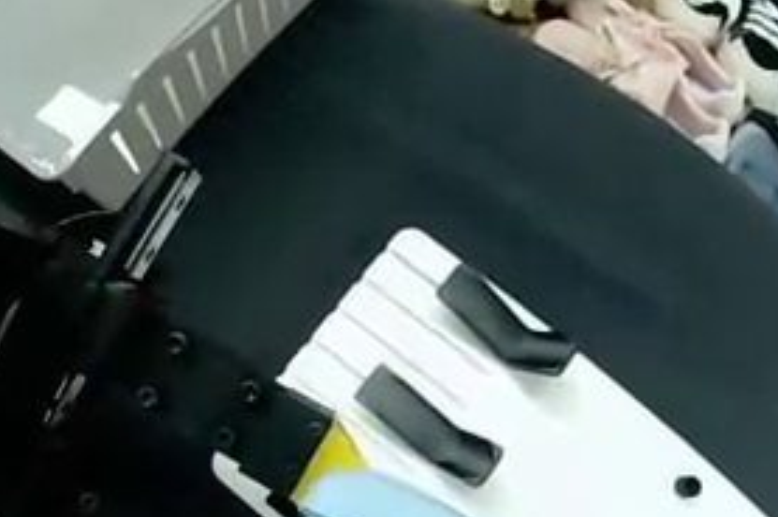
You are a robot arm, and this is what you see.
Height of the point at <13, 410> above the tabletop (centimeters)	17
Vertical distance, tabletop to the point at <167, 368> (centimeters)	16
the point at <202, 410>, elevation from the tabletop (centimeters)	16
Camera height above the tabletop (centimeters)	29
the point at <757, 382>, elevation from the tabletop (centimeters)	0
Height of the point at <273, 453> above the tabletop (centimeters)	16
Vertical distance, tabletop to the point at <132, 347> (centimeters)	17
